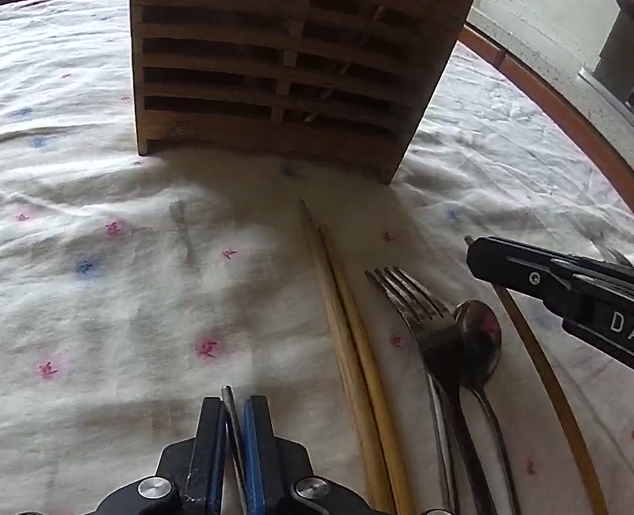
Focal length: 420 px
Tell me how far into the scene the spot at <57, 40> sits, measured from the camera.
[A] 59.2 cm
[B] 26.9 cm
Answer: B
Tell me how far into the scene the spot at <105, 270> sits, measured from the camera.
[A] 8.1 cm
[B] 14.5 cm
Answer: B
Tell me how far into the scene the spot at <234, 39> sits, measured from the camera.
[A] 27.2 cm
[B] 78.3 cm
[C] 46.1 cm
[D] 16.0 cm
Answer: D
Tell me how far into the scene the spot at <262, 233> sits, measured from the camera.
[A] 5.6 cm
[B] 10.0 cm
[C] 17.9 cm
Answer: C
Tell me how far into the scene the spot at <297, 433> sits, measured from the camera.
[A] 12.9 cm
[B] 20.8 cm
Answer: A
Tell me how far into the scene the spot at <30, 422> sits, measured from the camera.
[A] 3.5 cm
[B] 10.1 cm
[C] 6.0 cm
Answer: B
